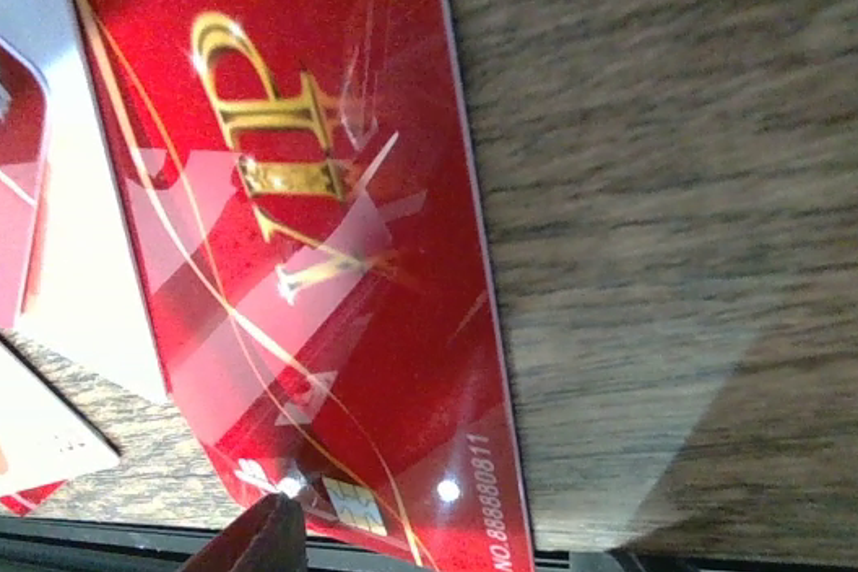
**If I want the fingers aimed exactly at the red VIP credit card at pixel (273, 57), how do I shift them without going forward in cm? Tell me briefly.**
Slide 1.4 cm to the left and 6.8 cm up.

